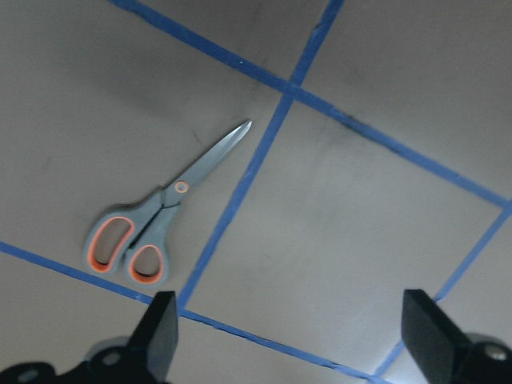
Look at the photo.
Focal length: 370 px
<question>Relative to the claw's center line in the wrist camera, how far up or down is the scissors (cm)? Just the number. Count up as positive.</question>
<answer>1.8</answer>
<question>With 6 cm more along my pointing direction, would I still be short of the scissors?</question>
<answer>yes</answer>
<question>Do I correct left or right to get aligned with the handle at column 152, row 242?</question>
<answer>left</answer>
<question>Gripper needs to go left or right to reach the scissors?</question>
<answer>left</answer>
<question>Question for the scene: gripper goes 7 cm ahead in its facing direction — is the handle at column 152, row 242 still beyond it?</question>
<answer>yes</answer>
